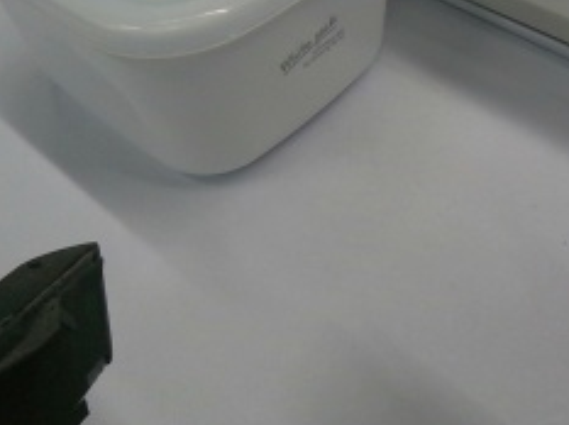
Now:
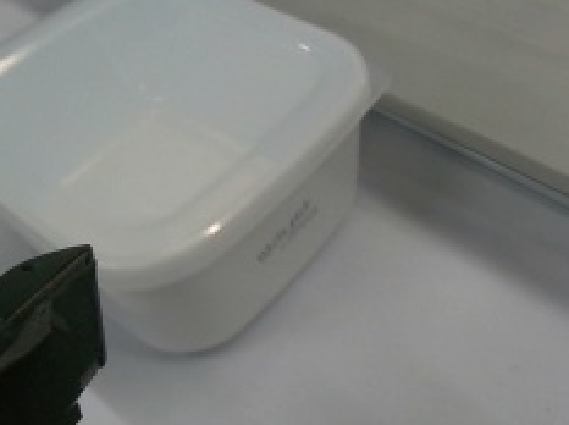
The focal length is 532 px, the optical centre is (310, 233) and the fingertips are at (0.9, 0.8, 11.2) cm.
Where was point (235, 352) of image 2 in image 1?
[246, 184]
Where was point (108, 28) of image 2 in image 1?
out of view
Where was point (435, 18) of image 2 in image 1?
out of view
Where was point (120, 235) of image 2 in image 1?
[131, 5]
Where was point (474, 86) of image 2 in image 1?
out of view
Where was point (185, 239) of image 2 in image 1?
[198, 12]
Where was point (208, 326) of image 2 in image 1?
[223, 146]
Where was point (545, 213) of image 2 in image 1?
out of view
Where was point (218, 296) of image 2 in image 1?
[236, 101]
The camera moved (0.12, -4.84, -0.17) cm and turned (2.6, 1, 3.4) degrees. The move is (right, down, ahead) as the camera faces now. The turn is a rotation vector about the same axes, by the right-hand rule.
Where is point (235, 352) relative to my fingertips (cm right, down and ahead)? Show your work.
In image 1: (246, 184)
Lens distortion: small
Corrected for the turn = (246, 184) rotated by (-2.6, -1, -3.4) degrees = (235, 212)
Disparity in y = 212 − 352 = -140 px
Pixels from centre = 212 − 233 = -21 px
Depth = (focal length × move down − pixels from centre × move ahead) / disparity = (532 × (-4.84) − (-21) × (-0.17)) / (-140) = (-2574.88 − 3.57) / (-140) = -2578.45 / (-140) = 18.4 cm
Right of the camera = (x − centre x) × depth / focal length = (235 − 310) × 18.4 / 532 = -2.6 cm
Down from the camera = (y − centre y) × depth / focal length = (352 − 233) × 18.4 / 532 = 4.1 cm
Offset = (right, down, depth) − fingertips = (-2.6, 4.1, 18.4) − (0.9, 0.8, 11.2) = (-3.5, 3.3, 7.2) cm
Between the fingers? no
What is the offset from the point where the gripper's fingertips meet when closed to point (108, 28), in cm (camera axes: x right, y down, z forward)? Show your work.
In image 1: out of view, so can't triangulate
Depth ≈ 19.2 cm
Right of the camera = (x − centre x) × depth / focal length = (108 − 310) × 19.2 / 532 = -7.3 cm
Down from the camera = (y − centre y) × depth / focal length = (28 − 233) × 19.2 / 532 = -7.4 cm
Offset = (right, down, depth) − fingertips = (-7.3, -7.4, 19.2) − (0.9, 0.8, 11.2) = (-8.2, -8.2, 8.0) cm
Between the fingers? no
